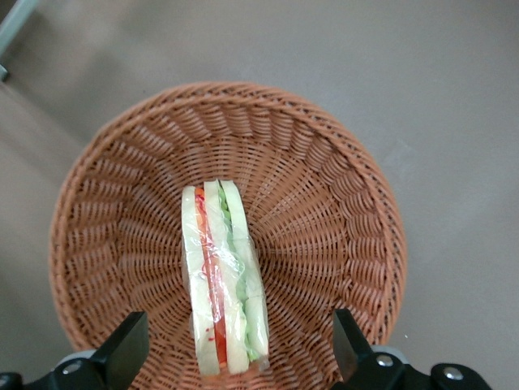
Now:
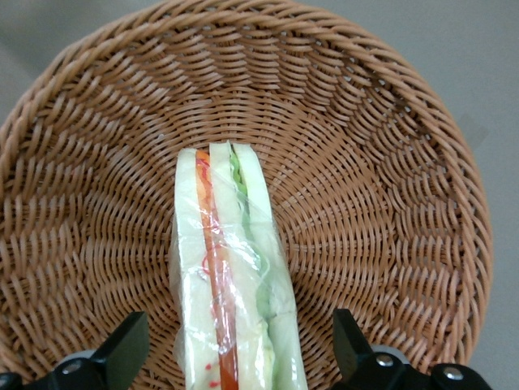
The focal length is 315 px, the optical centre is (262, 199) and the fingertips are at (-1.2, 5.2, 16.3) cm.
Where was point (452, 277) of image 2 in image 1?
[381, 266]
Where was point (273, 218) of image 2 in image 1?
[249, 235]
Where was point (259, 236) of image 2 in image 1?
[238, 248]
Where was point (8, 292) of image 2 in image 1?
[75, 294]
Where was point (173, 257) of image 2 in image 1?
[184, 265]
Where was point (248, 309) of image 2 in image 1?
[230, 295]
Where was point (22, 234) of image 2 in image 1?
[80, 254]
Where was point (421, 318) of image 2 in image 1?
[364, 296]
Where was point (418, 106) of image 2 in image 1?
[346, 150]
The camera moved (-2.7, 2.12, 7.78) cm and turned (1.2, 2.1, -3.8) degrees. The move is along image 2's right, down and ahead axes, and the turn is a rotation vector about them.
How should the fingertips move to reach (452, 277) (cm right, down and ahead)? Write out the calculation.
Match in image 1: (381, 266)
Lens distortion: small
With the camera's turn undone = (381, 266) rotated by (-1.2, -2.1, 3.8) degrees = (364, 279)
Shift in x = 364 - 452 = -88 px
Pixels from centre = 364 - 262 = 102 px
Depth = (focal length * move right - pixels from centre * move ahead) / shift = (315 * (-2.7) - 102 * 7.78) / (-88) = (-850.5 - 793.56) / (-88) = -1644.06 / (-88) = 18.7 cm
Right of the camera ≈ 11.5 cm
Down from the camera ≈ 4.6 cm
From the fingertips = (right, down, depth) - fingertips = (11.5, 4.6, 18.7) - (-1.2, 5.2, 16.3) = (12.7, -0.6, 2.4) cm
Between the fingers? no
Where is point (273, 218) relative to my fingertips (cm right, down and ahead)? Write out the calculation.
Match in image 1: (249, 235)
Lens distortion: small
With the camera's turn undone = (249, 235) rotated by (-1.2, -2.1, 3.8) degrees = (235, 240)
Shift in x = 235 - 273 = -38 px
Pixels from centre = 235 - 262 = -27 px
Depth = (focal length * move right - pixels from centre * move ahead) / shift = (315 * (-2.7) - (-27) * 7.78) / (-38) = (-850.5 - (-210.06)) / (-38) = -640.44 / (-38) = 16.9 cm
Right of the camera = (x - centre x) * depth / focal length = (273 - 262) * 16.9 / 315 = 0.6 cm
Down from the camera = (y - centre y) * depth / focal length = (218 - 199) * 16.9 / 315 = 1.0 cm
From the fingertips = (right, down, depth) - fingertips = (0.6, 1.0, 16.9) - (-1.2, 5.2, 16.3) = (1.8, -4.2, 0.6) cm
Between the fingers? no
